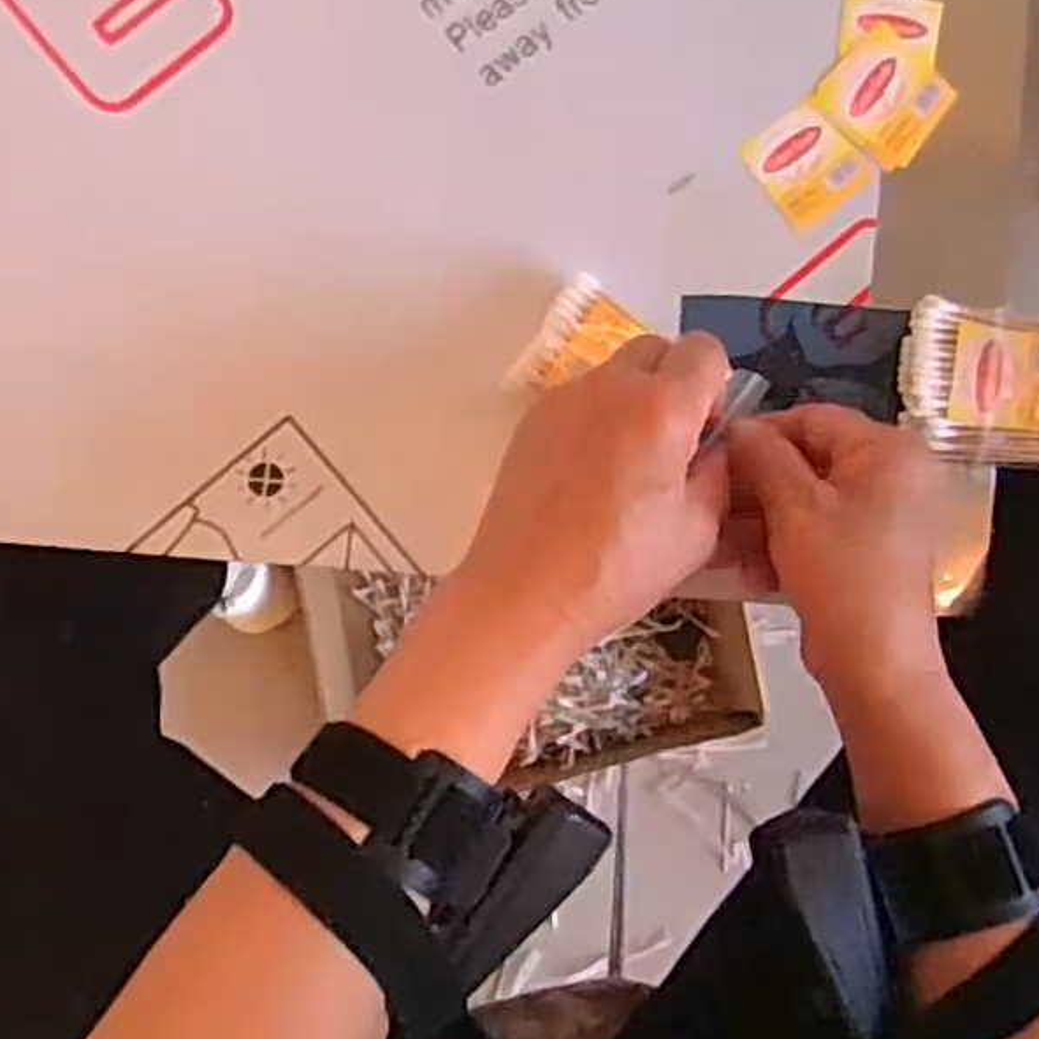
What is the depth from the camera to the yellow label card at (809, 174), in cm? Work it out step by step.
Edge pixels: (774, 121), (842, 206)
Actual size across the line of sight ≈ 4.5 cm
Size in the image = √((842 − 774)² + (206 − 121)²) = 109 px
Focal length ≈ 1090 px
Distance = focal length × actual size / size in the image = 1090 × 4.5 / 109 = 45.0 cm
